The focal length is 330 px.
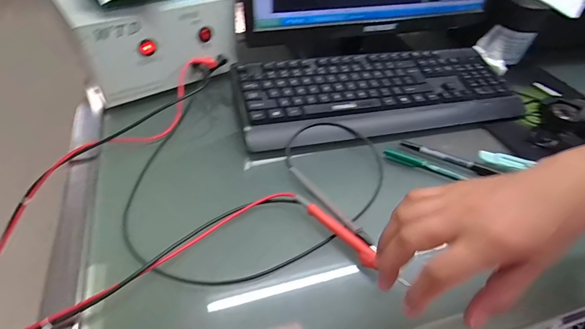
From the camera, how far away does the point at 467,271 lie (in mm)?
212

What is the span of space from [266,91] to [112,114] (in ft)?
0.698

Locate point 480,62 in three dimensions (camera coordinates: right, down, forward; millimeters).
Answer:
(314, -170, 556)

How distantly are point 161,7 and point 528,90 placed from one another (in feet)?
1.932

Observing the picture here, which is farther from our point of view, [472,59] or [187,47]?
[472,59]

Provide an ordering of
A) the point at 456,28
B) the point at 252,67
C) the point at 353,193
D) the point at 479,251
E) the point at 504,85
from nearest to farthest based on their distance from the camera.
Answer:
the point at 479,251 < the point at 353,193 < the point at 252,67 < the point at 504,85 < the point at 456,28

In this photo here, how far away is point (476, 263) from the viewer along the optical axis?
0.698 ft

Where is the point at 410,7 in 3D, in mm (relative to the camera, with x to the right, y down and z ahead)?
(188, -249, 530)

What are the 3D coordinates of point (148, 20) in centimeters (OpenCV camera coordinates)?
(-17.7, -17.7, 41.0)

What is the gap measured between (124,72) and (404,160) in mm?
375

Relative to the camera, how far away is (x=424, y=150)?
0.446m

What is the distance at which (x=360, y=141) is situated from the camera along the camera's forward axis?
443 mm

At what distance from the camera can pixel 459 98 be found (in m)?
0.497

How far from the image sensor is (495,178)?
26.0 centimetres

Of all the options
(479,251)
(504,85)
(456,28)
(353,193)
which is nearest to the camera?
(479,251)

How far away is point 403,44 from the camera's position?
637 mm

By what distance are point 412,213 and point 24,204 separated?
0.415 m

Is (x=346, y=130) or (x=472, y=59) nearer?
(x=346, y=130)

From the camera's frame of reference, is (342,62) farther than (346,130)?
Yes

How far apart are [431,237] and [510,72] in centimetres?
51.4

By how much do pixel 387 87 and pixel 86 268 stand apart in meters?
0.432

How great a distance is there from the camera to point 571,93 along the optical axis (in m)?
0.565

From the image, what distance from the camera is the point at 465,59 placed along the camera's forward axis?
0.556 meters
